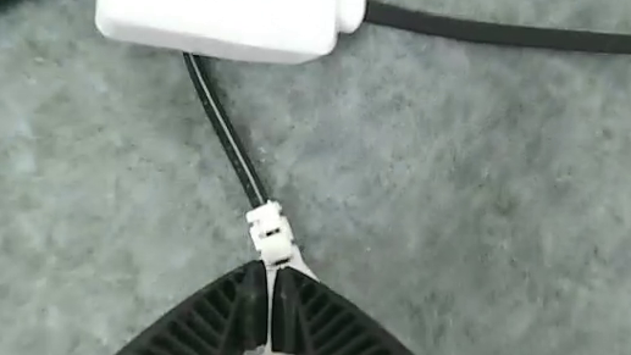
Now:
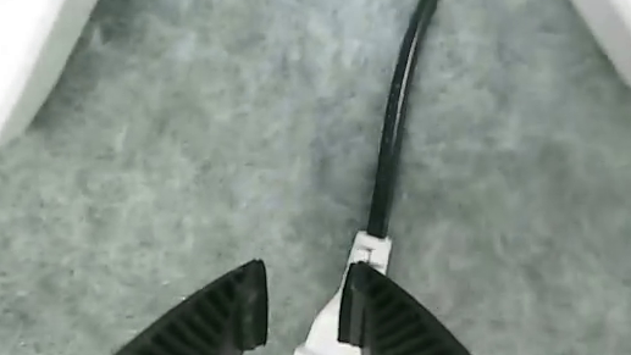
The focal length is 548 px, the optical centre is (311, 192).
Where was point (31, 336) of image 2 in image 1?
out of view
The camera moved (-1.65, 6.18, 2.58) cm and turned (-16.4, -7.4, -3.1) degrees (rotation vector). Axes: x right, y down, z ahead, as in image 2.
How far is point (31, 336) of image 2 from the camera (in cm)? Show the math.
Match in image 1: out of view, so can't triangulate
Depth ~ 14.8 cm
